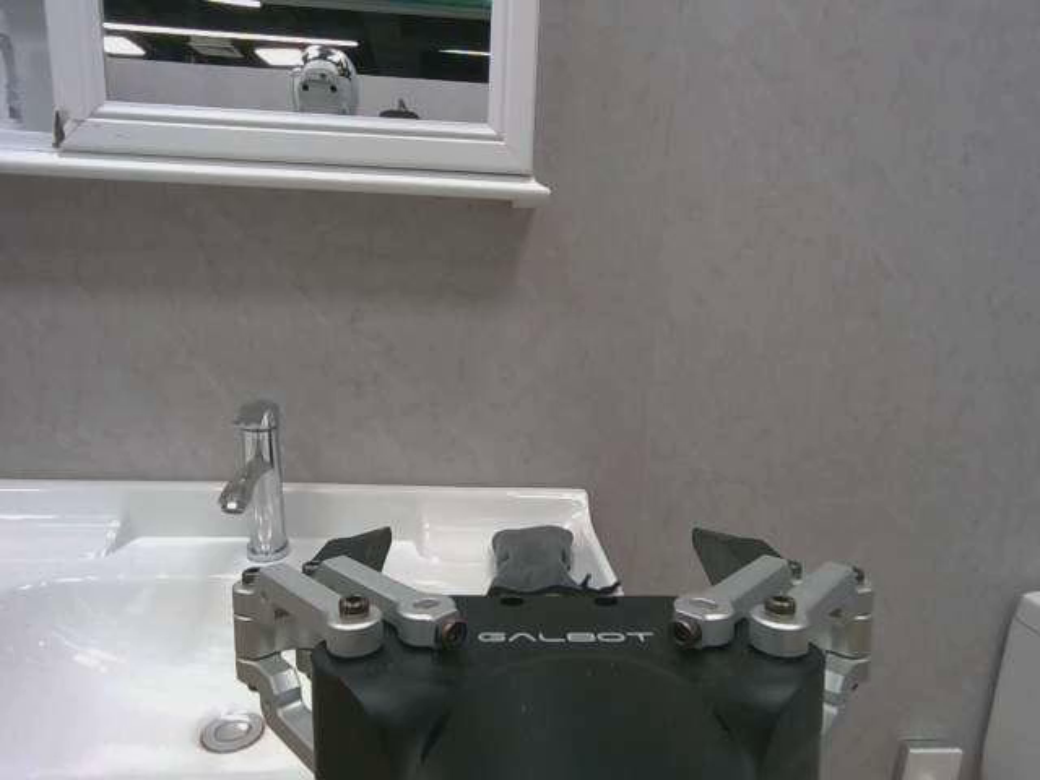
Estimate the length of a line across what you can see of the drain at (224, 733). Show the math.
Actual span ≈ 6.4 cm
Edge pixels: (200, 733), (262, 733)
Span in pixels = 262 - 200 = 62 px
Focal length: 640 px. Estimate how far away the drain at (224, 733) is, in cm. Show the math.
Distance = focal length · actual span / span in pixels = 640 · 6.4 / 62 = 66.1 cm
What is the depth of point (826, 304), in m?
0.85
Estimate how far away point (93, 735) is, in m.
0.64
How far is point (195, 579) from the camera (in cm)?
72.9
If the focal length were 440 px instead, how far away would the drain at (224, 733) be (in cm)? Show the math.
Distance = focal length · actual span / span in pixels = 440 · 6.4 / 62 = 45.4 cm
